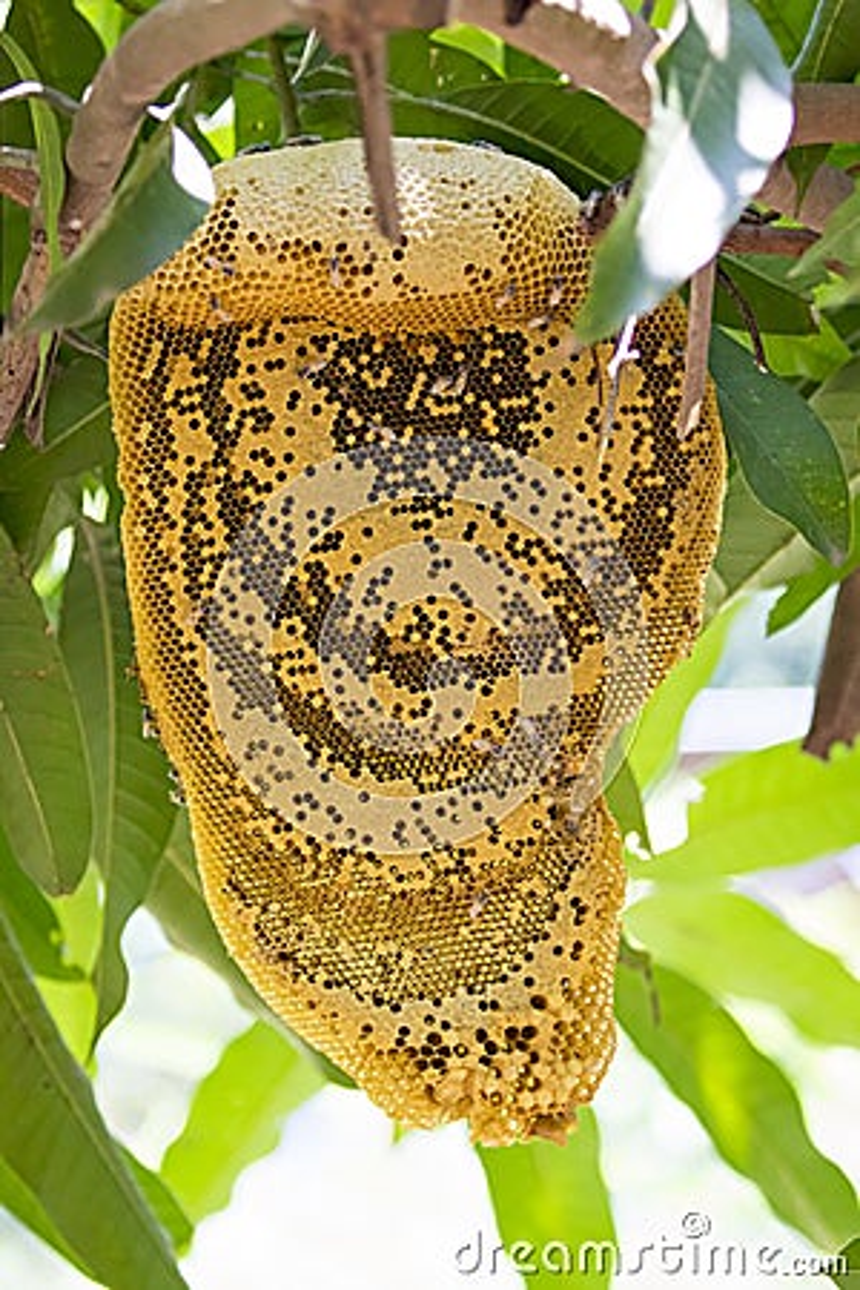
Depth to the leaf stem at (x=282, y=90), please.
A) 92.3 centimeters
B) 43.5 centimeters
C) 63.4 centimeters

A

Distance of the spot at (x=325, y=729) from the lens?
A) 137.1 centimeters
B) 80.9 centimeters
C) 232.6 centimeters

B

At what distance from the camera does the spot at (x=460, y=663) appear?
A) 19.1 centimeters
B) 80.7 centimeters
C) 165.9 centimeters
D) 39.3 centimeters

B

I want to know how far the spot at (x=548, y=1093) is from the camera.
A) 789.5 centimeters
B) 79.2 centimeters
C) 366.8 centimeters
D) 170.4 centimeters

B

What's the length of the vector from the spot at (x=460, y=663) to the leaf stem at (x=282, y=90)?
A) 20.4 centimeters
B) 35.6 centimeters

A

